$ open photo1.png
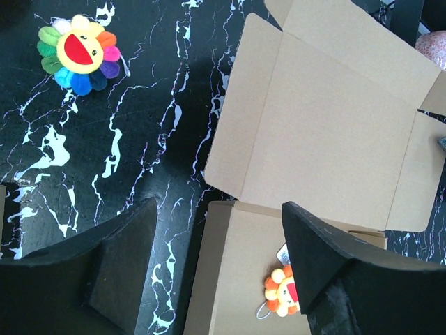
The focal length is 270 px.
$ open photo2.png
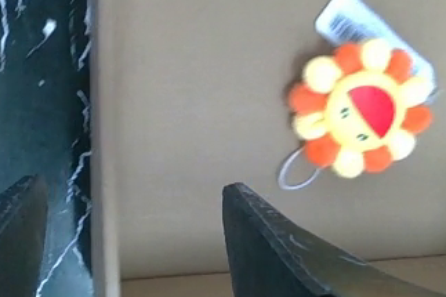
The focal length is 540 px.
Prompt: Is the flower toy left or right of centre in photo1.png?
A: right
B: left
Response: B

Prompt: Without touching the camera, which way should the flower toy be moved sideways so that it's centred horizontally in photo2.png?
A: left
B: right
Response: A

